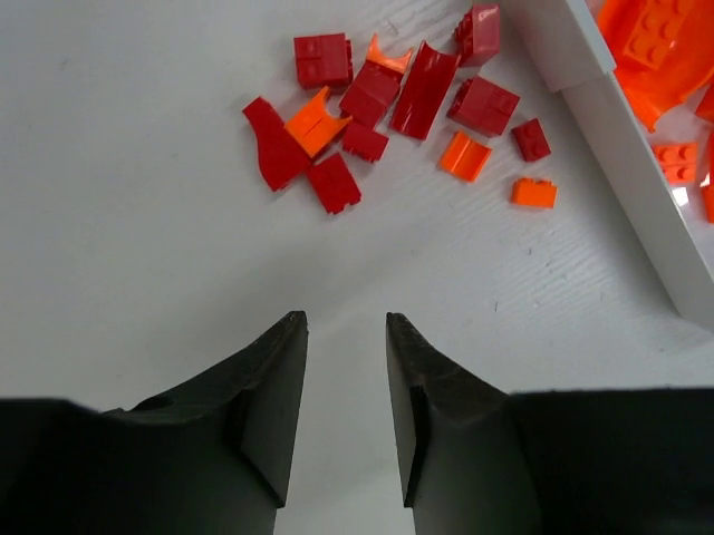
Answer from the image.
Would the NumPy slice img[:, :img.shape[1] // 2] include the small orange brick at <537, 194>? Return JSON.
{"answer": "no"}
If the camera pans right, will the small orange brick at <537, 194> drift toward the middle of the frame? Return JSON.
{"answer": "yes"}
